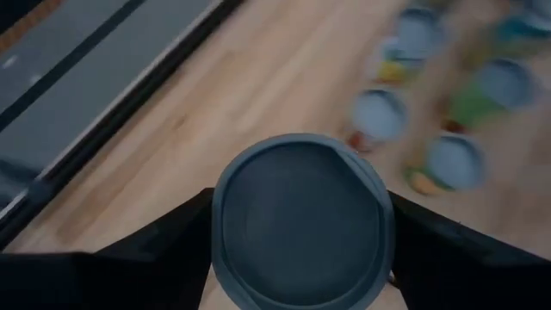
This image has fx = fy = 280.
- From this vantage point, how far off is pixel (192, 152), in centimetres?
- I'd say 39.3 cm.
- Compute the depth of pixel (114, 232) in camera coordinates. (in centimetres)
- Roughly 36.0 cm.
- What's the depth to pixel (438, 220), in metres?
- Somewhere near 0.080 m.
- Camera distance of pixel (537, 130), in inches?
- The depth is 16.7 in.
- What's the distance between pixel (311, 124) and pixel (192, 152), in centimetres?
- 17.6 cm or so.
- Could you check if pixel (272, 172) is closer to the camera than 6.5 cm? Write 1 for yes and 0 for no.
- 0
